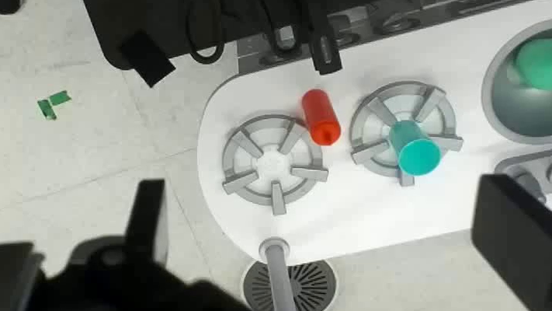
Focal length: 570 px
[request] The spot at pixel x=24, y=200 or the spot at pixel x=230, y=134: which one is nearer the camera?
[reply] the spot at pixel x=230, y=134
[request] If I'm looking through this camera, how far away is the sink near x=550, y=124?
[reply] 79.7cm
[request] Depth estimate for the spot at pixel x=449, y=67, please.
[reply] 74.3cm
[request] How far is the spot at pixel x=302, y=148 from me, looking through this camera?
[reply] 76.7cm
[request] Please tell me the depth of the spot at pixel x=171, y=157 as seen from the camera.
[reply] 131.3cm
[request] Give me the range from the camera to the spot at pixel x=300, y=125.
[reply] 75.6cm
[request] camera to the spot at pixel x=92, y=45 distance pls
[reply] 117.8cm
